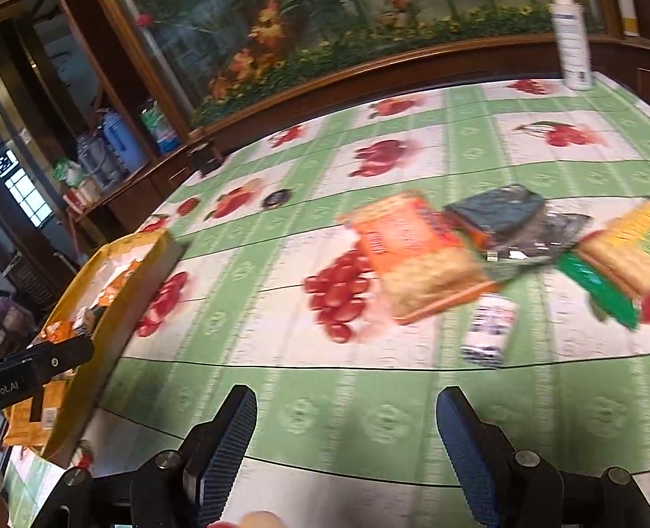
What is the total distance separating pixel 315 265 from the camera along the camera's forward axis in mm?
260

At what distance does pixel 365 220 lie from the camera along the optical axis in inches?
9.36

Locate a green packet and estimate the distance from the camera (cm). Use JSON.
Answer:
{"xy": [600, 287], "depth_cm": 13.6}

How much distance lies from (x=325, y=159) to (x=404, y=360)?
1.027ft

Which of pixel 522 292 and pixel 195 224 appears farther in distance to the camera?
pixel 195 224

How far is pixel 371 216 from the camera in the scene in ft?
0.79

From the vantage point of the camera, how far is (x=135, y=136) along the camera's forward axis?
1.42 meters

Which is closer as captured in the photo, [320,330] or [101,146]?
[320,330]

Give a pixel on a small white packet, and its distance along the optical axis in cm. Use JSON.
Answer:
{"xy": [488, 328], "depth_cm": 14.6}

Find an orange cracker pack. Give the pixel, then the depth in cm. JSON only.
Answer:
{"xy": [419, 253], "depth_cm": 19.4}

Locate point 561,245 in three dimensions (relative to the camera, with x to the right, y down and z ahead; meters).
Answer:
(0.128, -0.013, 0.155)

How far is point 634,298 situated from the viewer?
0.11 metres

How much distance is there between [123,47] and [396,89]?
1.22 meters

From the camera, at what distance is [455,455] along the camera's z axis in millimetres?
84

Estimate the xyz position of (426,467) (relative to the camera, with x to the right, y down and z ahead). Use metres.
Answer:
(0.043, 0.085, 0.122)

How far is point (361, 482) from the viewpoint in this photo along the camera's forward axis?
12.8 centimetres

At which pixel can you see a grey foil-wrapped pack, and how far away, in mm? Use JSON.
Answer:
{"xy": [502, 209], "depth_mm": 187}

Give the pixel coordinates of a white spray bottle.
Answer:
(569, 42)

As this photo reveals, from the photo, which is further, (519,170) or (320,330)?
(519,170)

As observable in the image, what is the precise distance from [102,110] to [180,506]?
213.1cm

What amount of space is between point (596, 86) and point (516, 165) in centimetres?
29.5

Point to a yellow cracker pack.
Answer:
(641,245)

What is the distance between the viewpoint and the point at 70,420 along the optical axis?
224 mm
